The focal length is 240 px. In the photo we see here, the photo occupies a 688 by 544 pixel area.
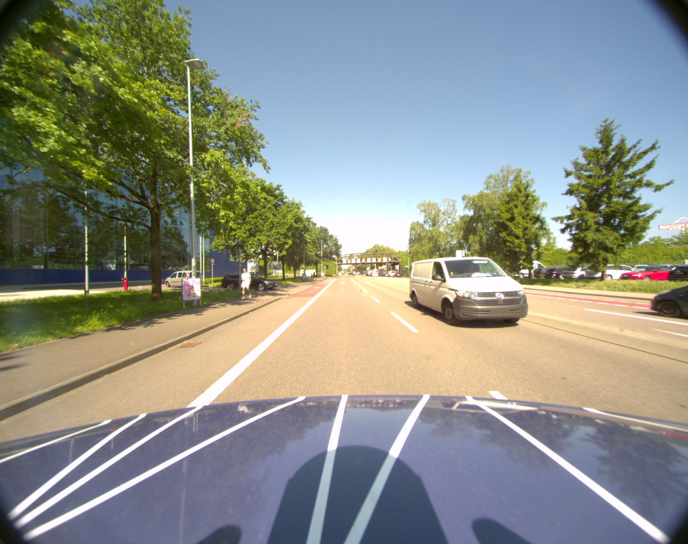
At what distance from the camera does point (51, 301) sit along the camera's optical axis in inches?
495

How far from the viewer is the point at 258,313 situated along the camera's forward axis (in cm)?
1040

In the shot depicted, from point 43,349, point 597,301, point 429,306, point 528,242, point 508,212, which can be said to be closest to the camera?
point 43,349

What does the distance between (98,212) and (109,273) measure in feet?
97.8

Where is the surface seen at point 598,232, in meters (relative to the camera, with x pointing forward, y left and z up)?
(19.68, -20.63, 3.43)

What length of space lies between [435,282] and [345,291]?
516 inches

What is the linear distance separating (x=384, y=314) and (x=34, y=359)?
8.85 metres

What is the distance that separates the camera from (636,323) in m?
7.33

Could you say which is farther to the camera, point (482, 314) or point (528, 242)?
point (528, 242)

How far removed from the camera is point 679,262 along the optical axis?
45685 mm

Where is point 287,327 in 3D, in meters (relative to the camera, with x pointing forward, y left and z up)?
(7.62, 1.82, -1.66)

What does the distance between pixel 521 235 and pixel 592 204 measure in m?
7.37

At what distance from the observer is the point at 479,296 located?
7.22m

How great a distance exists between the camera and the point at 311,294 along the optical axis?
1844 cm

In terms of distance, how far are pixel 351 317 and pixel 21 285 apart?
34.9 metres

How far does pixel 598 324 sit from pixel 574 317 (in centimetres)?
112

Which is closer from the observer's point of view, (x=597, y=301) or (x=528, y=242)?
(x=597, y=301)

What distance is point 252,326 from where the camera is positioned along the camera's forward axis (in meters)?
7.91

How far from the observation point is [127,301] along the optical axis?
14.5m

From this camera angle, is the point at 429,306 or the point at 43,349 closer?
the point at 43,349

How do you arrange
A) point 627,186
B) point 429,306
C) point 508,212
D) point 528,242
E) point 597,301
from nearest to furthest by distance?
point 429,306, point 597,301, point 627,186, point 528,242, point 508,212

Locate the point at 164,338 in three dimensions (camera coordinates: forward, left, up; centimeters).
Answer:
(620, 465, -164)

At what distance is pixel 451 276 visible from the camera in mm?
9013
